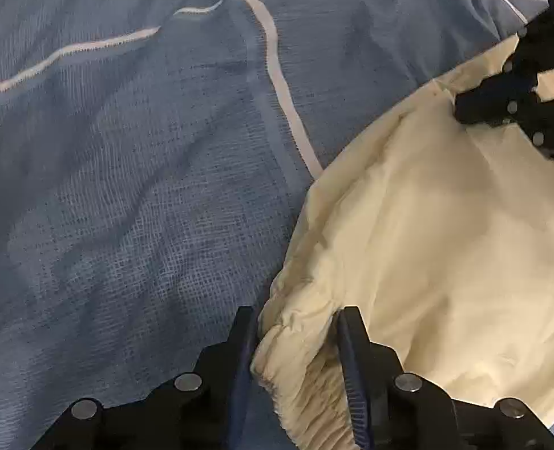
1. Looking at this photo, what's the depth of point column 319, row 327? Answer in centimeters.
Around 11.4 centimeters.
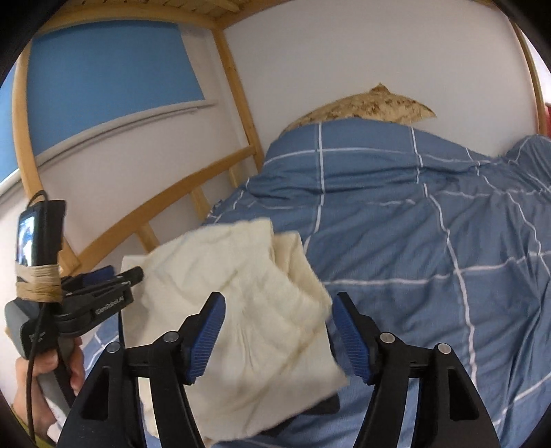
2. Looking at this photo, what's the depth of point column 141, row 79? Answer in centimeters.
Around 54.5 centimeters.
